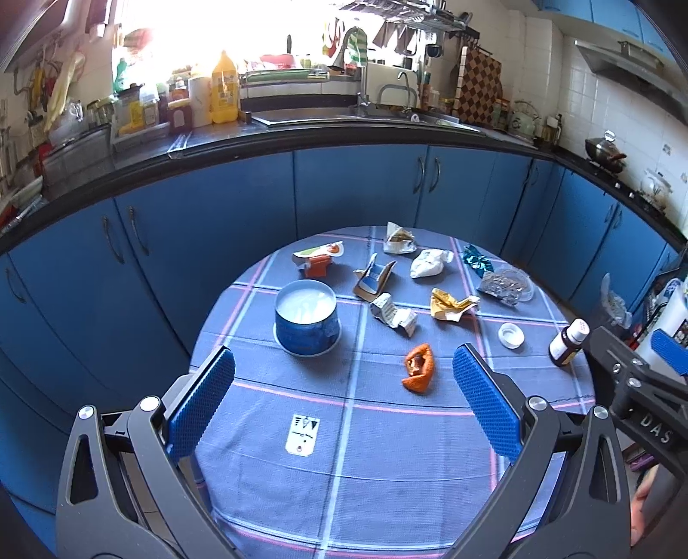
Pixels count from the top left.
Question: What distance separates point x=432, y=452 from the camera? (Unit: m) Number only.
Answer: 0.21

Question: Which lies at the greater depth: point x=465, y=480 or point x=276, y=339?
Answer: point x=276, y=339

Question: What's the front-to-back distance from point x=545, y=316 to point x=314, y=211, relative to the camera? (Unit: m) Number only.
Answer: 0.24

